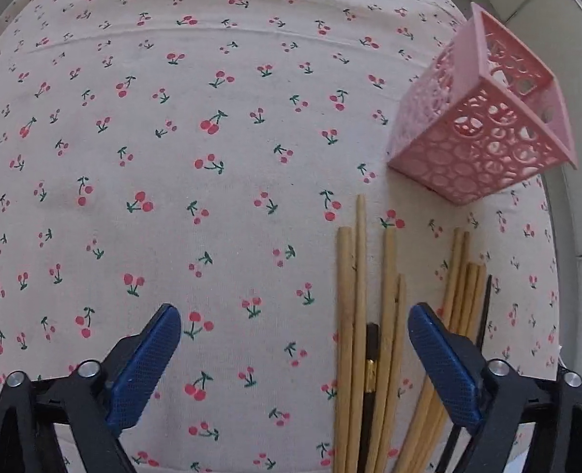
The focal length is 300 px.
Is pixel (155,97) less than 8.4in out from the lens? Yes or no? yes
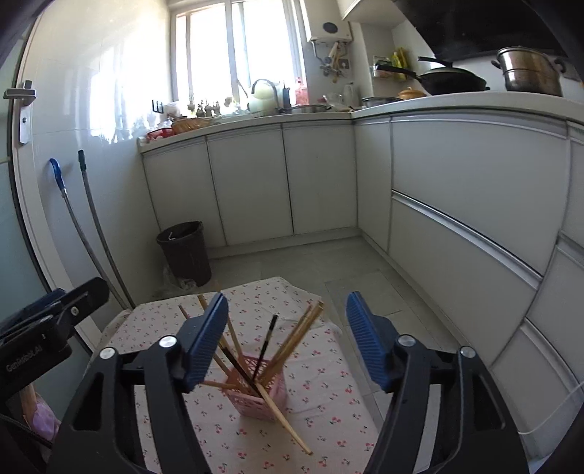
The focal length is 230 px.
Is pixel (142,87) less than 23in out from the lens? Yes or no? no
